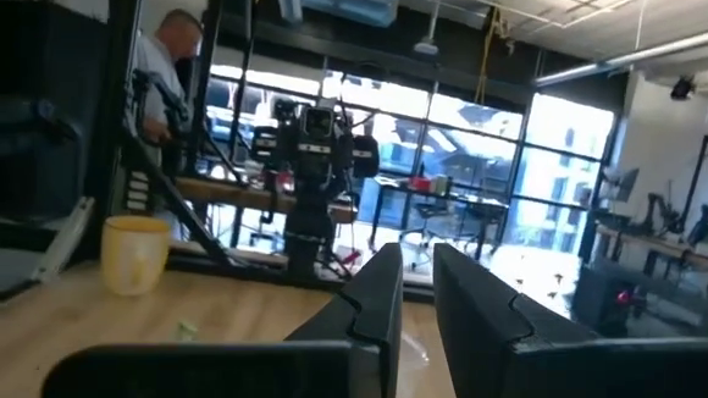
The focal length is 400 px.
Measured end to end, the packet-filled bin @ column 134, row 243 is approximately 11.5 cm.
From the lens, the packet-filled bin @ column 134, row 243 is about 54.9 cm away.
